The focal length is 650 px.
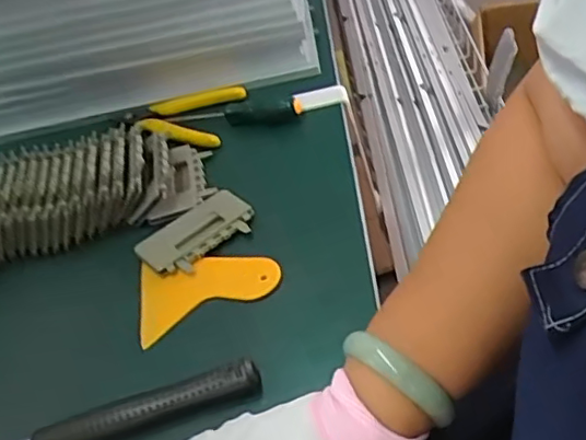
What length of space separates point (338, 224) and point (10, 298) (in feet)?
0.83

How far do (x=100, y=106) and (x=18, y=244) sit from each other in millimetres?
179

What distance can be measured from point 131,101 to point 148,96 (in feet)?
0.06

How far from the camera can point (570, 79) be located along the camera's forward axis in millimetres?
260

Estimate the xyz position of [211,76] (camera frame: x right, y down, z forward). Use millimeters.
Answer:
(-71, -132, 641)

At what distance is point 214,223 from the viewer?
1.707 ft

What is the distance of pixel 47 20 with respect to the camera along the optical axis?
636mm

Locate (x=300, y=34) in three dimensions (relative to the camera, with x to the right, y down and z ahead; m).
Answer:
(0.010, -0.169, 0.620)

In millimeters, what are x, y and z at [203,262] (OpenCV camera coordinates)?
(-63, 32, 498)

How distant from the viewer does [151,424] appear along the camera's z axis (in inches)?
16.18

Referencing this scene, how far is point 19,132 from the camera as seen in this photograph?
0.69 meters

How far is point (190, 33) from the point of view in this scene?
626 mm

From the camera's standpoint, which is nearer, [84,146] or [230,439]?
[230,439]

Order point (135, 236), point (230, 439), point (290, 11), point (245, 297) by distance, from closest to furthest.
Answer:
point (230, 439), point (245, 297), point (135, 236), point (290, 11)

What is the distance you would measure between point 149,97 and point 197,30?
82mm

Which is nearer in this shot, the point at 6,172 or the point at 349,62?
the point at 6,172

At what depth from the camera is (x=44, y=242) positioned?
548mm

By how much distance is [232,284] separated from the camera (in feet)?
1.57

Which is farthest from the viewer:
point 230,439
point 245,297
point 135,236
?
point 135,236

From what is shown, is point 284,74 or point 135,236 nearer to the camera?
point 135,236

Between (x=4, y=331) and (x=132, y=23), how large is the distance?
0.29 m

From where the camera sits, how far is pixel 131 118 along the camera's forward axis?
0.66m

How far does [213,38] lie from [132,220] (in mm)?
190
